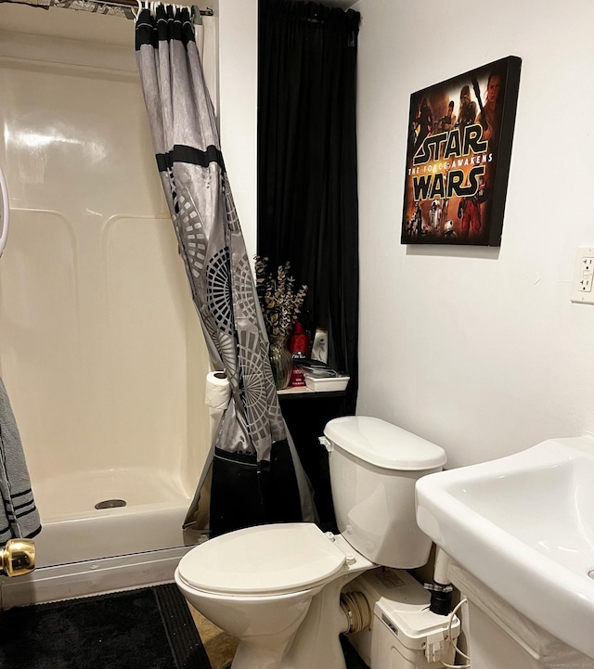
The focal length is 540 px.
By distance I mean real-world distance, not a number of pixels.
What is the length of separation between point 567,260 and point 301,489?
1238 mm

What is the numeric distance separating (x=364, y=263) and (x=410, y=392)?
0.56 meters

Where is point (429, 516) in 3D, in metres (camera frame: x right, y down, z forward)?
(0.25, 0.34, 1.02)

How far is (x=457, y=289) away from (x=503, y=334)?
0.74ft

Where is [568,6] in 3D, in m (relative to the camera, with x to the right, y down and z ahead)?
(0.61, -0.74, 1.22)

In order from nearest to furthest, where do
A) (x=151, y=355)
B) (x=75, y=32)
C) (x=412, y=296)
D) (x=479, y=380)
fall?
(x=479, y=380) → (x=412, y=296) → (x=75, y=32) → (x=151, y=355)

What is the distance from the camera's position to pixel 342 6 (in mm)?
2088

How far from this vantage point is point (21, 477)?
129 centimetres

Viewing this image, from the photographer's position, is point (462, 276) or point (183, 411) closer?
point (462, 276)

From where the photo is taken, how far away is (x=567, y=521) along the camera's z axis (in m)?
1.11

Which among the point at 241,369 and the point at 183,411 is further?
the point at 183,411

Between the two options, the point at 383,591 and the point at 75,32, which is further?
the point at 75,32

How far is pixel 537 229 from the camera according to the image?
1340 mm

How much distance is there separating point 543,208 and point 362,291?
894 mm

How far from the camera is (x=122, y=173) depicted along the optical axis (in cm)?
248

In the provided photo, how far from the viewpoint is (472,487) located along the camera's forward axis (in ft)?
3.55

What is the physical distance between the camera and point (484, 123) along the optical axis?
1.46m

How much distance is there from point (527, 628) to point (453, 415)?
2.60 ft

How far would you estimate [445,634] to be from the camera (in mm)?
1522

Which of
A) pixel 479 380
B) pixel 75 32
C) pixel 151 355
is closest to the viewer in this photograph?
pixel 479 380

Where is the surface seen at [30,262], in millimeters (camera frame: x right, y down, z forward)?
(-1178, -320, 2381)

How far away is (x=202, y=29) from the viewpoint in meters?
1.84

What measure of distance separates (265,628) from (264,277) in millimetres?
1216
